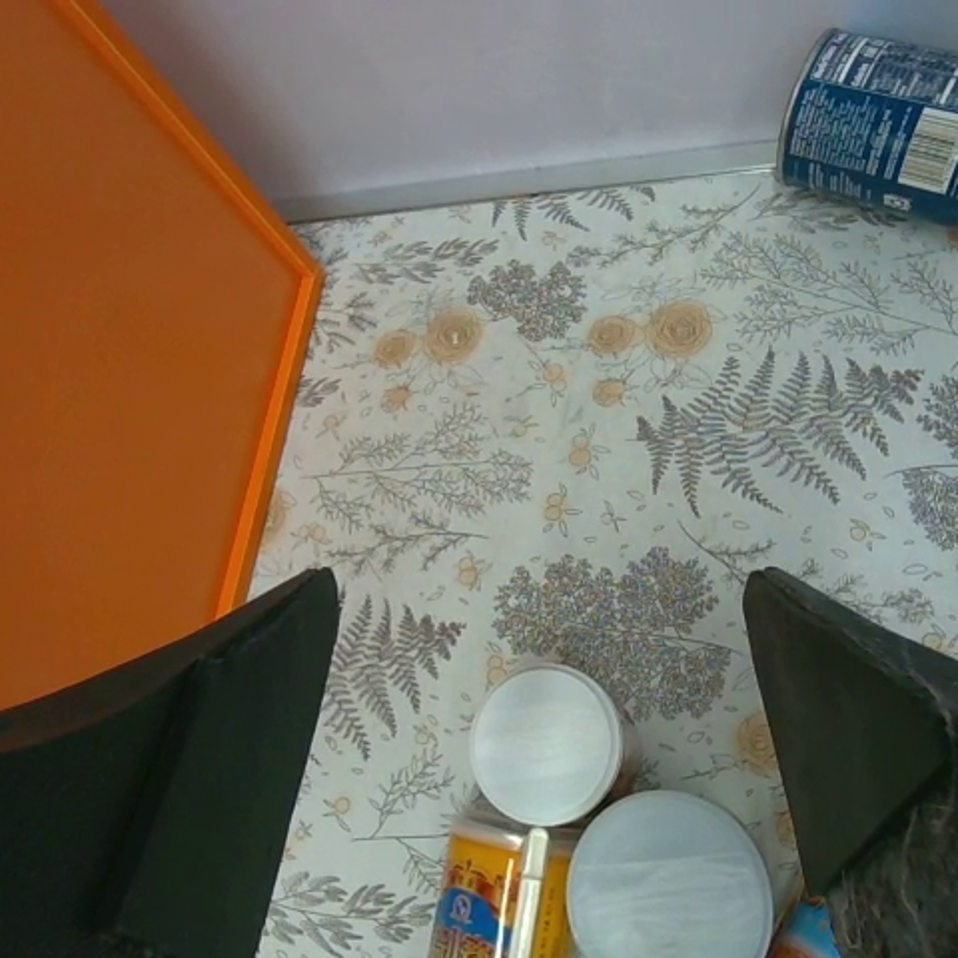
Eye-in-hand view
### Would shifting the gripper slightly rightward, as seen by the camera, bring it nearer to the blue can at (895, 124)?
yes

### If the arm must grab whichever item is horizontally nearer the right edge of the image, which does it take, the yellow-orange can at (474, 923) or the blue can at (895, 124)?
the blue can

